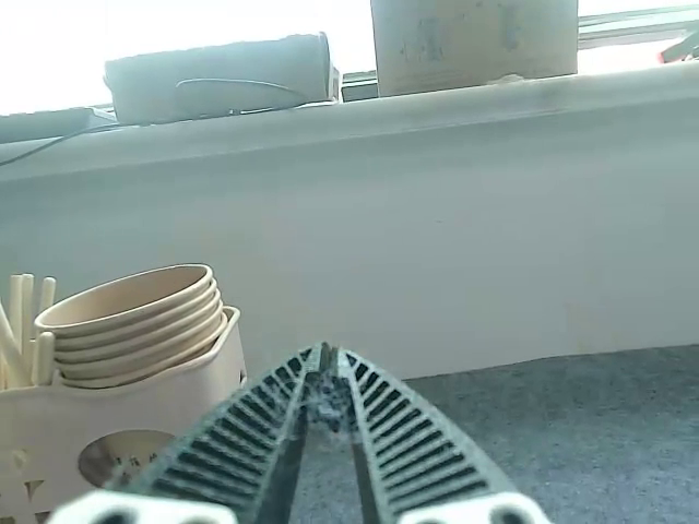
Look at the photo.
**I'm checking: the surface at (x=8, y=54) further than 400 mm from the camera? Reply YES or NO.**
YES

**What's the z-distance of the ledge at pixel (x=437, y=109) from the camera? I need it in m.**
roughly 0.420 m

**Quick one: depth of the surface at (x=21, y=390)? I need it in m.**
roughly 0.193 m

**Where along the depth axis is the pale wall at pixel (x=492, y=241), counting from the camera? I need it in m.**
roughly 0.467 m

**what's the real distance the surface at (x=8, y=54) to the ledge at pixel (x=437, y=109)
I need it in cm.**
roughly 70.3 cm

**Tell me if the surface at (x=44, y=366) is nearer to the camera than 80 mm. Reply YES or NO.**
NO

